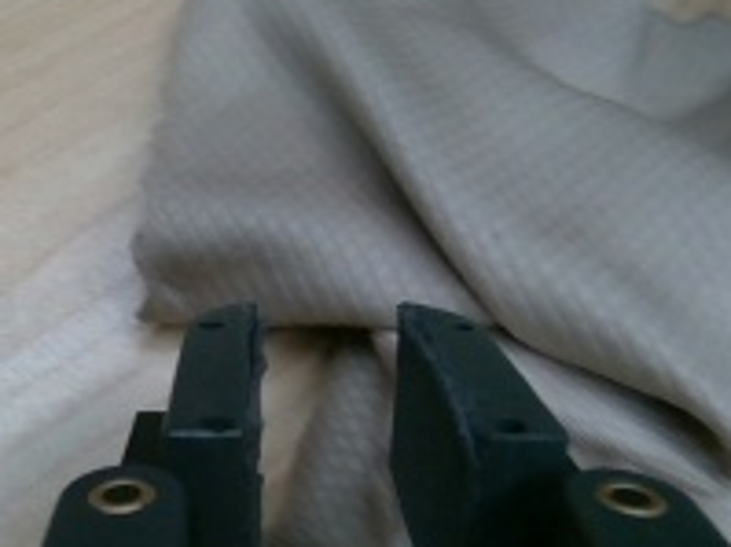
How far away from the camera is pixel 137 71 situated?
0.162m

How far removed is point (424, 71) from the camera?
0.470ft

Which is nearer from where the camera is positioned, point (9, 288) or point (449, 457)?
point (449, 457)

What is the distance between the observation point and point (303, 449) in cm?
11.8

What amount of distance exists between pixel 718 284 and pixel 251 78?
0.280ft

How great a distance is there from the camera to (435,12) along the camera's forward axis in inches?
6.49

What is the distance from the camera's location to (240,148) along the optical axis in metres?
0.132

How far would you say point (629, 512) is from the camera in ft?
0.229

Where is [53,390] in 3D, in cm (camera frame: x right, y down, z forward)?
(-5.2, 2.0, 12.7)

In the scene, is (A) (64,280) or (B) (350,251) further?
(A) (64,280)

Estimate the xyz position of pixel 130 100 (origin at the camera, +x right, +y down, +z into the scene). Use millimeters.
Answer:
(-48, -35, 158)

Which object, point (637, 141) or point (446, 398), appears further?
point (637, 141)

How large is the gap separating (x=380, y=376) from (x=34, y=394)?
0.057 meters

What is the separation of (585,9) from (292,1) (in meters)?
0.075

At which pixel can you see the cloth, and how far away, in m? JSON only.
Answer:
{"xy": [578, 163], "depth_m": 0.141}

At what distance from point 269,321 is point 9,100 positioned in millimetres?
74

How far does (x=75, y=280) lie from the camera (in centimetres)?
13.7

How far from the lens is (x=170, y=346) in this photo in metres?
0.135
